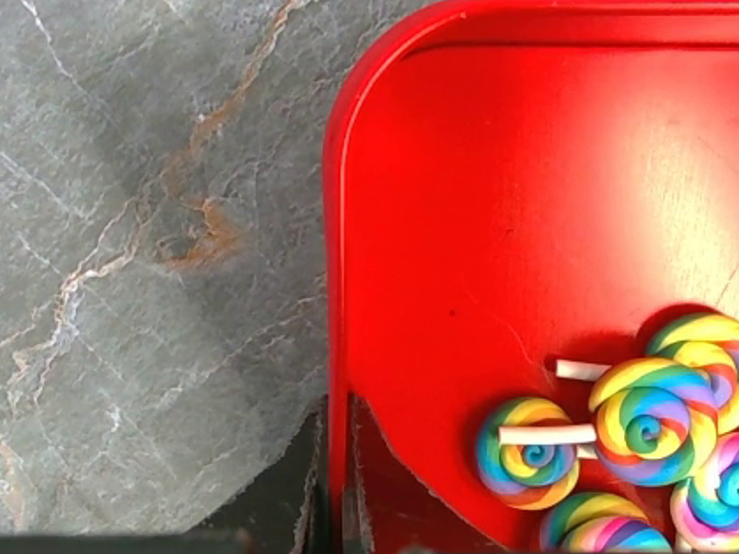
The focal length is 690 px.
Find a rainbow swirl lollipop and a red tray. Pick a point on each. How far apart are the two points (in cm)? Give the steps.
Rainbow swirl lollipop: at (535, 475), depth ≈ 14.5 cm
Red tray: at (558, 168), depth ≈ 13.6 cm
Gap in the image plane ≈ 6.2 cm
Depth gap = 14.5 - 13.6 = 0.9 cm
Straight-line distance = √(gap in the image plane² + depth gap²) = √(6.2² + 0.9²) = 6.3 cm
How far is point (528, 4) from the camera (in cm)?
11.6
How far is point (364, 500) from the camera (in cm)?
9.0
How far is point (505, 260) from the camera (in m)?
0.140
